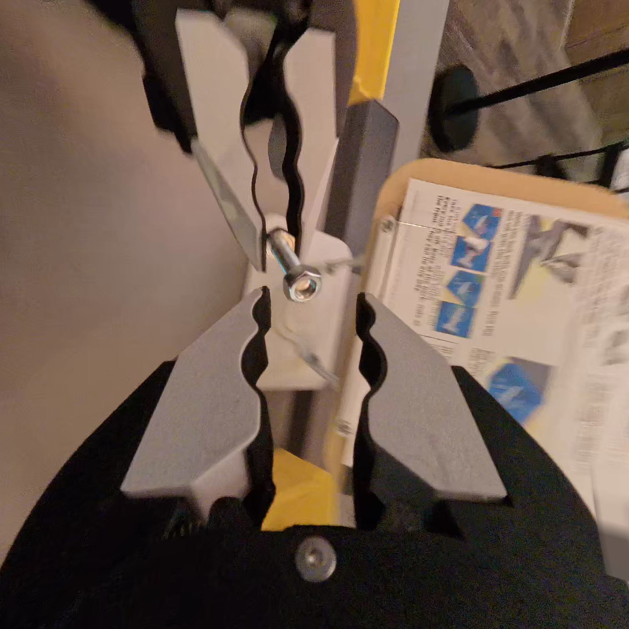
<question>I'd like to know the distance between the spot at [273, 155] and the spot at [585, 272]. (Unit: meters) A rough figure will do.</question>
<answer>0.35 m</answer>
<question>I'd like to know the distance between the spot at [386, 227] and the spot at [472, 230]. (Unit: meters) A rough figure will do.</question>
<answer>0.08 m</answer>
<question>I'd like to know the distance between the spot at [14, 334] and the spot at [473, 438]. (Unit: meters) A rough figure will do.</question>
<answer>0.37 m</answer>
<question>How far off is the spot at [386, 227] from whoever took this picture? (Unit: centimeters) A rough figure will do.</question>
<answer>32 cm</answer>
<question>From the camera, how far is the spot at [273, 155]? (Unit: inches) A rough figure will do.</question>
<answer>16 in</answer>
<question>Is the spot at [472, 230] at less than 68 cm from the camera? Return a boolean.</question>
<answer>true</answer>
